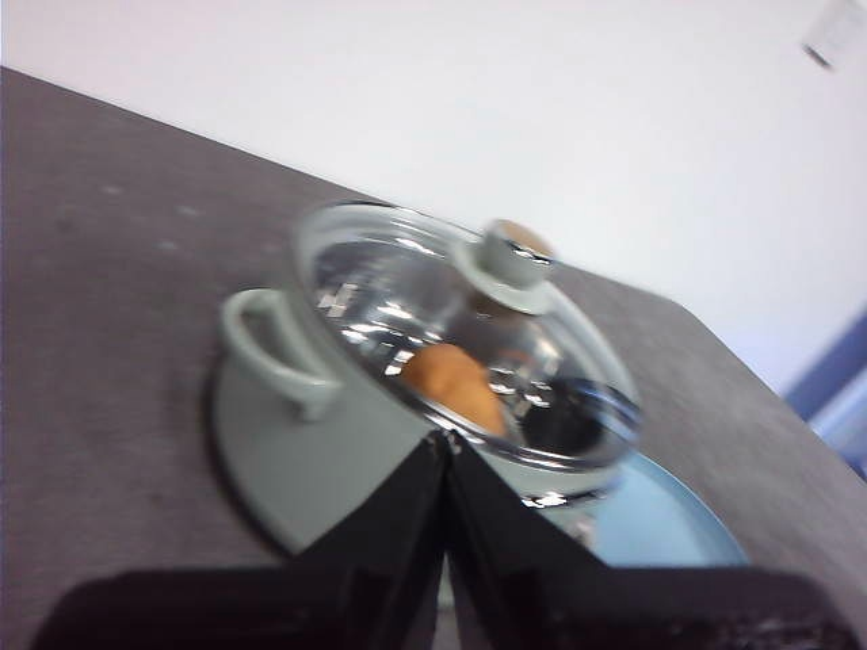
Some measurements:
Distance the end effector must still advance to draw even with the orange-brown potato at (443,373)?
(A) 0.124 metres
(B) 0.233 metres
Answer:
B
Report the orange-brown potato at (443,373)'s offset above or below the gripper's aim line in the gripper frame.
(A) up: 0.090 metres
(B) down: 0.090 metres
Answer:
B
